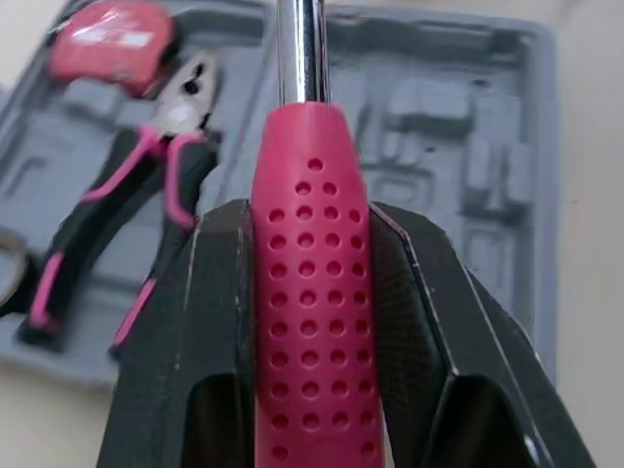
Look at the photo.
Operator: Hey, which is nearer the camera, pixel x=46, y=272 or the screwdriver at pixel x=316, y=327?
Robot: the screwdriver at pixel x=316, y=327
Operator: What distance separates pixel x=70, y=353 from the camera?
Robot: 19.2 cm
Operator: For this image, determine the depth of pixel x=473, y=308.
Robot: 6.4 cm
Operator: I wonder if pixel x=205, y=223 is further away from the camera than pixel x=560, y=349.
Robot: no
